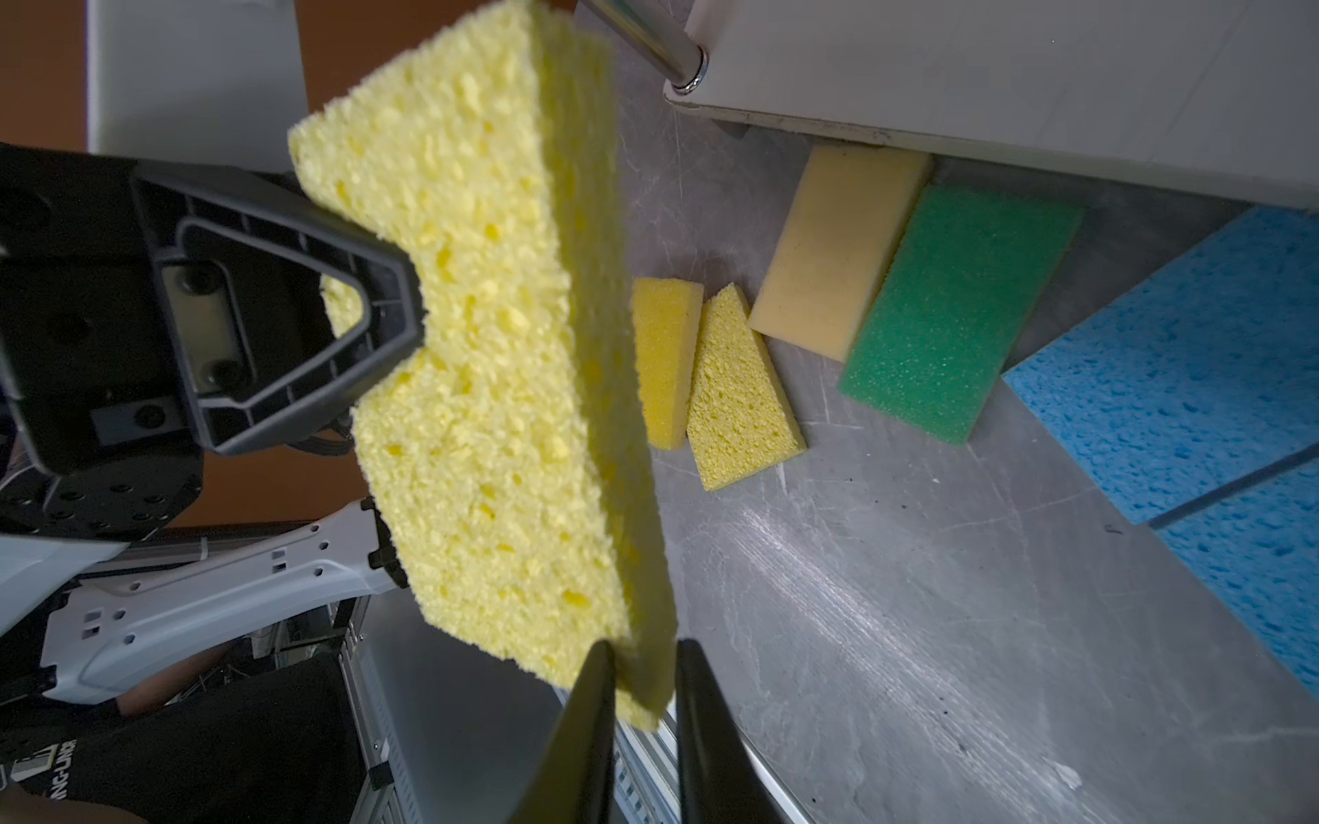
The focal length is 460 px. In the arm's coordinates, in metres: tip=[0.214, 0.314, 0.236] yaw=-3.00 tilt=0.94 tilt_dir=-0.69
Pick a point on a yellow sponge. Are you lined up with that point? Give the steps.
Yellow sponge: pixel (744, 433)
Spot straight below the gripper: (639, 664)
Gap right in the picture ≈ -0.092 m (as if seen from straight overhead; perspective puts the point's pixel right of the landing spot)
Gap up in the picture ≈ 0.066 m
Picture right, in the arm's axes = (cos(yaw), sin(yaw)) = (cos(-3.00), sin(-3.00)) = (-0.990, -0.141)
Picture up, in the arm's axes = (-sin(yaw), cos(yaw)) = (0.141, -0.990)
Move = gap right * picture right + gap up * picture up = -0.092 * (-0.990, -0.141) + 0.066 * (0.141, -0.990) = (0.100, -0.052) m
Target = tip + move = (0.214, 0.314) + (0.100, -0.052) = (0.314, 0.262) m
Distance to move = sqrt(0.100^2 + (-0.052)^2) = 0.113 m
Lined up (within 0.02 m)? 0.113 >= 0.02, so no
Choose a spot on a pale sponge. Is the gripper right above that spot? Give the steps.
Pale sponge: pixel (464, 152)
Spot straight below the gripper: (639, 664)
Gap right in the picture ≈ 0.003 m
Gap up in the picture ≈ 0.083 m
Picture right, in the arm's axes = (cos(yaw), sin(yaw)) = (cos(-3.00), sin(-3.00)) = (-0.990, -0.141)
Picture up, in the arm's axes = (-sin(yaw), cos(yaw)) = (0.141, -0.990)
Move = gap right * picture right + gap up * picture up = 0.003 * (-0.990, -0.141) + 0.083 * (0.141, -0.990) = (0.009, -0.083) m
Target = tip + move = (0.214, 0.314) + (0.009, -0.083) = (0.223, 0.231) m
Distance to move = sqrt(0.009^2 + (-0.083)^2) = 0.083 m
Lined up (within 0.02 m)? 0.083 >= 0.02, so no
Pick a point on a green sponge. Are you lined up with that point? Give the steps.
Green sponge: pixel (982, 250)
Spot straight below the gripper: (639, 664)
Gap right in the picture ≈ 0.050 m
Gap up in the picture ≈ 0.140 m
Picture right, in the arm's axes = (cos(yaw), sin(yaw)) = (cos(-3.00), sin(-3.00)) = (-0.990, -0.141)
Picture up, in the arm's axes = (-sin(yaw), cos(yaw)) = (0.141, -0.990)
Move = gap right * picture right + gap up * picture up = 0.050 * (-0.990, -0.141) + 0.140 * (0.141, -0.990) = (-0.030, -0.146) m
Target = tip + move = (0.214, 0.314) + (-0.030, -0.146) = (0.184, 0.168) m
Distance to move = sqrt((-0.030)^2 + (-0.146)^2) = 0.149 m
Lined up (within 0.02 m)? 0.149 >= 0.02, so no
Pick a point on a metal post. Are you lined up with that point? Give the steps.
Metal post: pixel (648, 29)
Spot straight below the gripper: (639, 664)
Gap right in the picture ≈ -0.085 m
Gap up in the picture ≈ 0.282 m
Picture right, in the arm's axes = (cos(yaw), sin(yaw)) = (cos(-3.00), sin(-3.00)) = (-0.990, -0.141)
Picture up, in the arm's axes = (-sin(yaw), cos(yaw)) = (0.141, -0.990)
Move = gap right * picture right + gap up * picture up = -0.085 * (-0.990, -0.141) + 0.282 * (0.141, -0.990) = (0.124, -0.267) m
Target = tip + move = (0.214, 0.314) + (0.124, -0.267) = (0.338, 0.047) m
Distance to move = sqrt(0.124^2 + (-0.267)^2) = 0.294 m
Lined up (within 0.02 m)? 0.294 >= 0.02, so no
